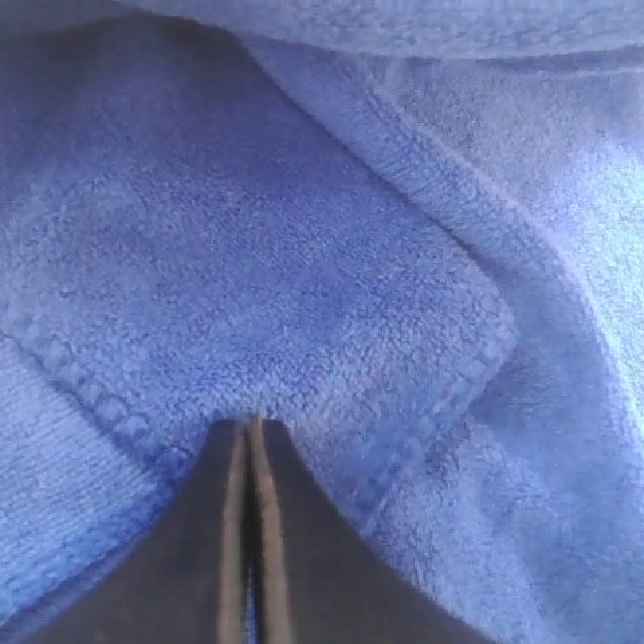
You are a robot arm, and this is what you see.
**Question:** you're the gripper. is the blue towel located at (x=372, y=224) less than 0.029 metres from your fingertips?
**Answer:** no

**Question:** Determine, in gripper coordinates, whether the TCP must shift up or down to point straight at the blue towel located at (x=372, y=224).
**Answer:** up

